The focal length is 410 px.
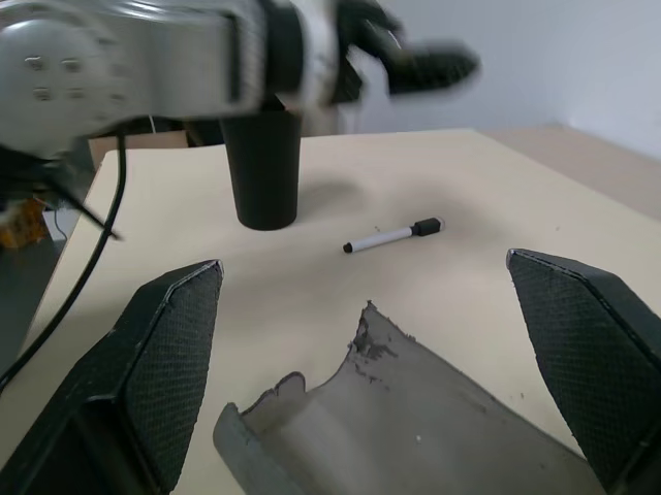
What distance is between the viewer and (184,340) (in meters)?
0.076

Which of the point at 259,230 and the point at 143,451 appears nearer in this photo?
the point at 143,451

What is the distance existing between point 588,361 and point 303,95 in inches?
7.75

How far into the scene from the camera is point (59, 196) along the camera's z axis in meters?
0.202

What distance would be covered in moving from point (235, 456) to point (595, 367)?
15.3 centimetres

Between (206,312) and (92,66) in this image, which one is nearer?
(206,312)

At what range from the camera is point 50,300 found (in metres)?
0.273

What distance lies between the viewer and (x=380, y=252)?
35.0 centimetres

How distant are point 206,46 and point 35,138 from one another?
8.4 centimetres

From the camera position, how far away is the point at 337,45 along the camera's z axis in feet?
0.726

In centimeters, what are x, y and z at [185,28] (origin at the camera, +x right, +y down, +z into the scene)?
(-6.0, -9.5, 17.5)

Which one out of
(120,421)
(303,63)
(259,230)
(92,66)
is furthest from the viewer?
(259,230)

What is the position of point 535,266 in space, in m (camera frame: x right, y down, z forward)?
(0.046, 0.004, 0.088)

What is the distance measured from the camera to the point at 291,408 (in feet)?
0.676

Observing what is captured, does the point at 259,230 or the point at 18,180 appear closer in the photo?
the point at 18,180

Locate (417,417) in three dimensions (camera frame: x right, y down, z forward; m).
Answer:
(0.047, 0.086, 0.204)

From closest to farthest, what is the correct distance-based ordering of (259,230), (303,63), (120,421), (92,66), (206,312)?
1. (120,421)
2. (206,312)
3. (92,66)
4. (303,63)
5. (259,230)

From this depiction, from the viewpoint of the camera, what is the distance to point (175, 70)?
0.185 metres

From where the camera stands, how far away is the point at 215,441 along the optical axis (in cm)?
17.9

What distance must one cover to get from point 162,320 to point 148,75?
15.3 cm

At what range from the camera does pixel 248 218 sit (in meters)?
0.372

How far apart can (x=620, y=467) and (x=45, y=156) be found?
0.734 feet

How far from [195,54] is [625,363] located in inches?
7.57
